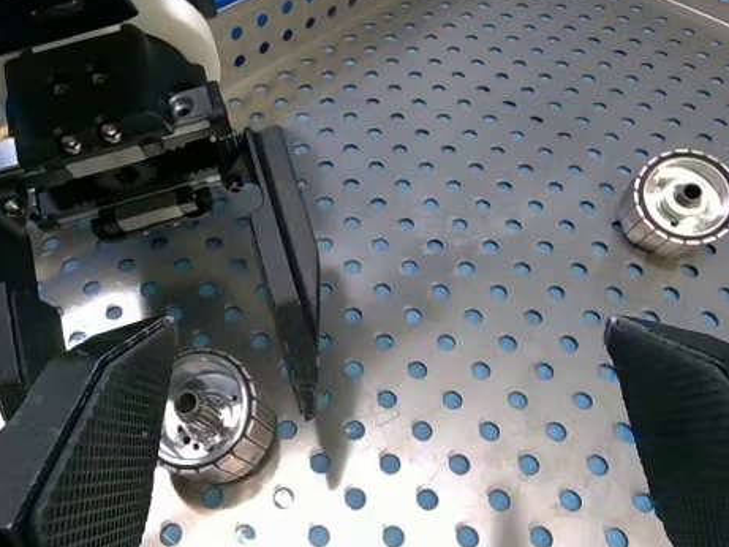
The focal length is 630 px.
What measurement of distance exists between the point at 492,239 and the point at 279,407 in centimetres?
10.7

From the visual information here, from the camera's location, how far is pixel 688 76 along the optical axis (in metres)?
0.315

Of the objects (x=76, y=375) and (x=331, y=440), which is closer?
(x=76, y=375)

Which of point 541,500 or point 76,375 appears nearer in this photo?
point 76,375

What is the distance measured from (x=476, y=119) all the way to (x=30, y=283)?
0.669 ft

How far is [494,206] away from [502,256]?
2.6cm

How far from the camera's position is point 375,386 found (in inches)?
7.99

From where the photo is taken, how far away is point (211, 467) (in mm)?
165

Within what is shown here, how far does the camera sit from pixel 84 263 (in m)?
0.224

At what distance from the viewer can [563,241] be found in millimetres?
248

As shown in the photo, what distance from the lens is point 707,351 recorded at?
8.3cm

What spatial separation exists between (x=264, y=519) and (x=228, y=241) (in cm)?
10.4

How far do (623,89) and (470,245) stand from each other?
0.131m

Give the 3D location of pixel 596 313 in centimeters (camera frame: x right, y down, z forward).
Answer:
(8.4, 1.5, 22.9)

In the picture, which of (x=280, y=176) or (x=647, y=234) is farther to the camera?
(x=647, y=234)

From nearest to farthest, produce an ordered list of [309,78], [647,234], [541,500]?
[541,500] < [647,234] < [309,78]

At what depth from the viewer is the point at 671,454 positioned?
0.088 metres

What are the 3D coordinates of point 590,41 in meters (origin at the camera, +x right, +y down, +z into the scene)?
(0.118, -0.121, 0.331)

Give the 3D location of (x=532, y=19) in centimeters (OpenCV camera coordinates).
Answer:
(8.9, -13.5, 33.5)

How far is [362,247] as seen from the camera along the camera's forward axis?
0.237 metres

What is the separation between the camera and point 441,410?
201 mm

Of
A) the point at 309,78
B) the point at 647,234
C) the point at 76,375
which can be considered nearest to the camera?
the point at 76,375

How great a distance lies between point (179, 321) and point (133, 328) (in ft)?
0.406
